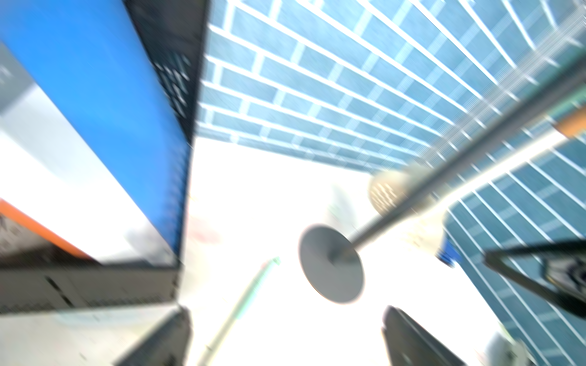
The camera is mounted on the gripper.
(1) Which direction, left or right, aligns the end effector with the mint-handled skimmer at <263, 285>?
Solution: Left for the mint-handled skimmer at <263, 285>.
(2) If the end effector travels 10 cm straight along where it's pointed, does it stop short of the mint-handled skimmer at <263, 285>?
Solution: yes
